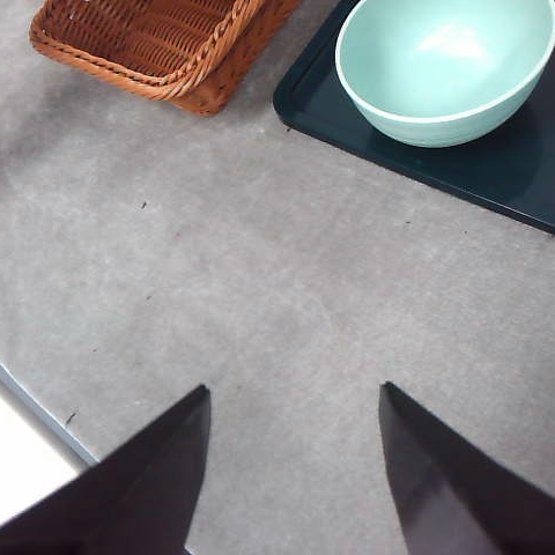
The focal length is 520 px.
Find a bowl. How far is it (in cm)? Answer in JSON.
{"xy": [445, 69], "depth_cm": 34.7}
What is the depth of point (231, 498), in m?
0.288
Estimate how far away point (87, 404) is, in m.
0.340
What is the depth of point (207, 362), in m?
0.324
